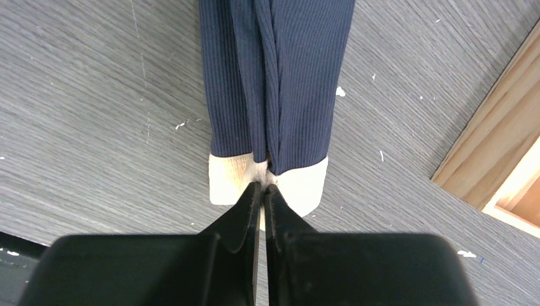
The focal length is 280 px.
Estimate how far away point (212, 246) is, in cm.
3.9
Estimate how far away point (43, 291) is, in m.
0.03
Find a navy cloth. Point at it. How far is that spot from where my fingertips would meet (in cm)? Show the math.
Where the fingertips would meet: at (261, 190), depth ≈ 14.9 cm
Navy cloth: at (274, 41), depth ≈ 13.6 cm
Ahead = object depth - fingertip depth = 13.6 - 14.9 = -1.3 cm
Right of the fingertips ≈ 0.7 cm
Down from the fingertips ≈ -7.5 cm
Distance = √(ahead² + right² + down²) = √((-1.3)² + 0.7² + (-7.5)²) = 7.6 cm
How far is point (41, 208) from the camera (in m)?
0.17
